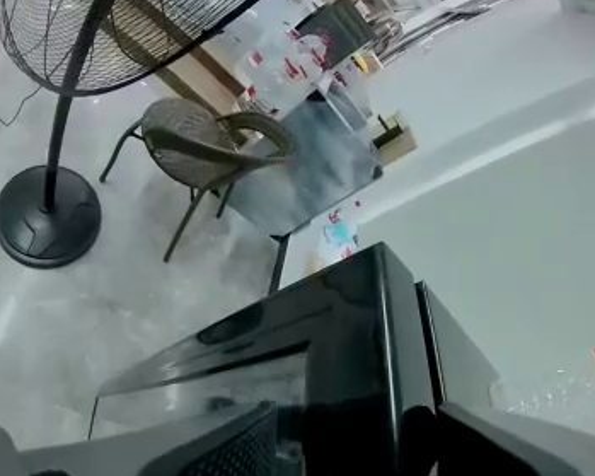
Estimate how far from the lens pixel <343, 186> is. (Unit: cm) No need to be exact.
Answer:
136
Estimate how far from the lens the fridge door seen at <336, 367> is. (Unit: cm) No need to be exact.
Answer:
11
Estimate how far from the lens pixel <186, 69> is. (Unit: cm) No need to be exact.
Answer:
165
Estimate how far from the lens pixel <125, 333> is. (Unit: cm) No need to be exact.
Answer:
83
